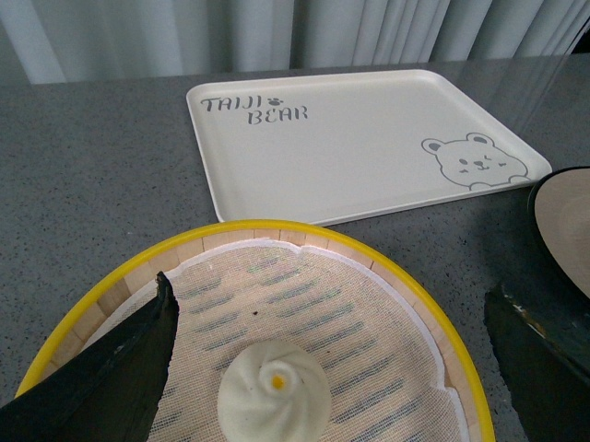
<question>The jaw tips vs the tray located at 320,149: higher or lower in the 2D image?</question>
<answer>lower</answer>
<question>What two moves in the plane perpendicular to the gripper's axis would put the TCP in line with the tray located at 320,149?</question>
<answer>0.8 in right, then 2.5 in down</answer>
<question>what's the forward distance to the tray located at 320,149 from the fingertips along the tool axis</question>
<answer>approximately 12.8 in</answer>
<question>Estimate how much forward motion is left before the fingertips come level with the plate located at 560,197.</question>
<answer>approximately 8.7 in</answer>
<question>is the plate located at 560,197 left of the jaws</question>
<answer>nope</answer>
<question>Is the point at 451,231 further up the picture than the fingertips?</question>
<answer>yep</answer>
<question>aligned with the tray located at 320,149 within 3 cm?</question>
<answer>nope</answer>
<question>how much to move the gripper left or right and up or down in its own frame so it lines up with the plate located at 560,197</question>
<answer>9.1 in right, then 2.9 in down</answer>
